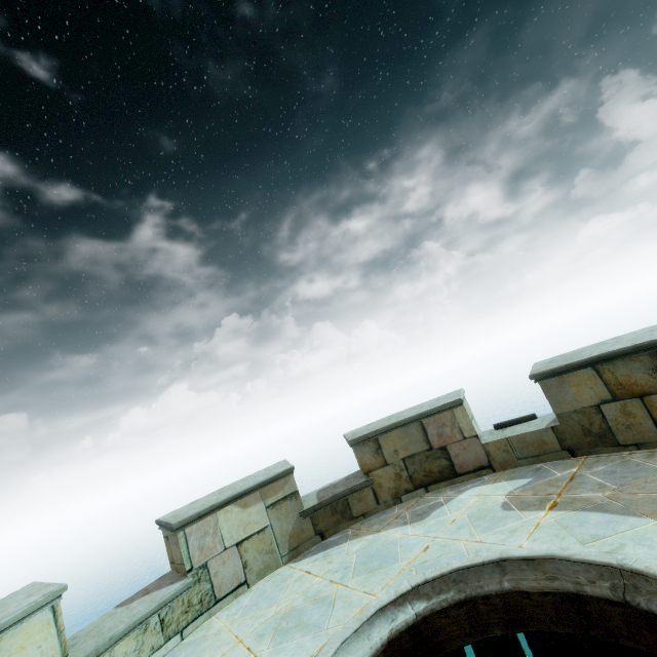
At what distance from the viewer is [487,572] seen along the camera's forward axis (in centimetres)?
352

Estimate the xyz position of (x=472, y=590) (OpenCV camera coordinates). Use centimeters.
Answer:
(152, 277, 347)

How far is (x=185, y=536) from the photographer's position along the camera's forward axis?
5062mm

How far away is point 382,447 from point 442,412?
1.38 m

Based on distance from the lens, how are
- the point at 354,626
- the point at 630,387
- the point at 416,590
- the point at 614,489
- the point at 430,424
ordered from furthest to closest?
the point at 430,424
the point at 630,387
the point at 614,489
the point at 416,590
the point at 354,626

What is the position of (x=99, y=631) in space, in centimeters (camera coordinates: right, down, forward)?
(-285, 377, 408)

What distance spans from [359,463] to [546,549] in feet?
11.9

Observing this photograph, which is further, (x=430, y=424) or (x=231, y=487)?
(x=430, y=424)

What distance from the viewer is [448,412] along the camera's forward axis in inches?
250

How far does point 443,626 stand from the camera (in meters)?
3.47

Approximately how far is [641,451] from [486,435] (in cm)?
222

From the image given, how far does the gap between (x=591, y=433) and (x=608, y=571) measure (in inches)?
111

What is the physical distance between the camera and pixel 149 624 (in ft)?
14.2

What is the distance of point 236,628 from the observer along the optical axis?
4.27m

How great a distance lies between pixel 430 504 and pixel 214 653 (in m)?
3.72

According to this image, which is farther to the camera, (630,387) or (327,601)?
(630,387)

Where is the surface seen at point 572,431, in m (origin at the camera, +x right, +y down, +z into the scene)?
(3.93, 1.66, 5.29)

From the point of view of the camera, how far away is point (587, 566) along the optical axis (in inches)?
118

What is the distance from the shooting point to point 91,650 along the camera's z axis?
12.4 feet

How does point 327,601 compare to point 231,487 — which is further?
point 231,487

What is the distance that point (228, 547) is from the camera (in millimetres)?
5348

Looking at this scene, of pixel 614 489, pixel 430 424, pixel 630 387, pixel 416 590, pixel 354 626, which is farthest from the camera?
pixel 430 424

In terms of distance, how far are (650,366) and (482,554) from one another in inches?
133
